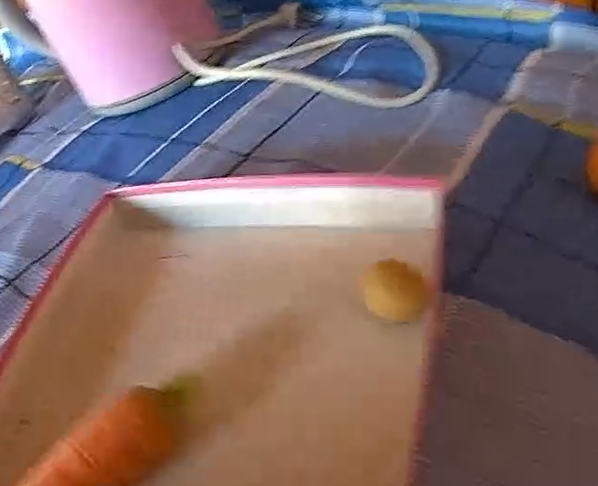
distance the spot at pixel <2, 183> to the spot at pixel <308, 447> (centimetres): 40.5
the spot at pixel <499, 101> depth (centimetres): 34.2
distance between the spot at pixel <513, 8> and the spot at pixel <109, 112> (centimetres): 35.7
camera-to-spot at pixel <308, 447> distance (centimetres): 19.9
distance from the spot at pixel <327, 173> to the spot at pixel <117, 338> (centimetres): 15.3
depth to the spot at pixel <117, 338> (centimetres): 26.3
